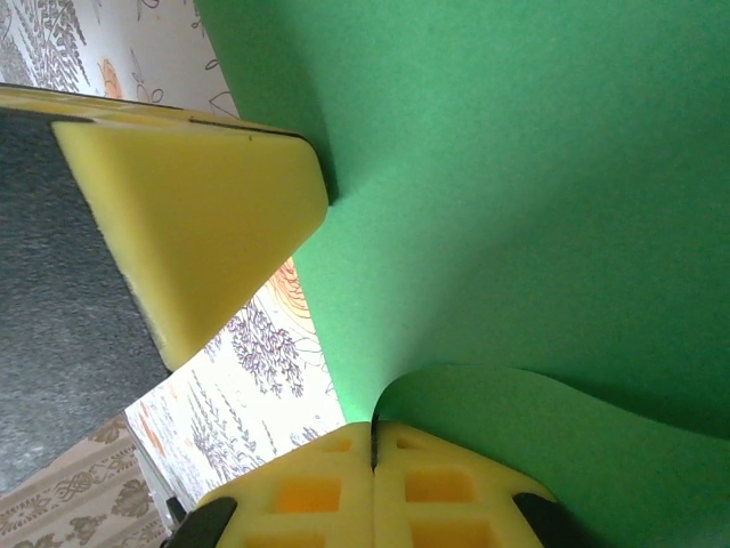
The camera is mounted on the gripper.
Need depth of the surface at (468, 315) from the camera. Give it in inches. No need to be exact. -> about 3 inches
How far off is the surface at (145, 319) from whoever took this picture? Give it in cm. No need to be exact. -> about 6 centimeters
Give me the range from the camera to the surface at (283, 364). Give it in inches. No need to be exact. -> about 5 inches
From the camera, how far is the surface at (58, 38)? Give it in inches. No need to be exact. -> about 8 inches
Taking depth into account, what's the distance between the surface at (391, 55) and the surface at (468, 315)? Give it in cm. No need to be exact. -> about 4 centimeters
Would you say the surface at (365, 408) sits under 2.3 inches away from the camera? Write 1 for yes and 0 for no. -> 0
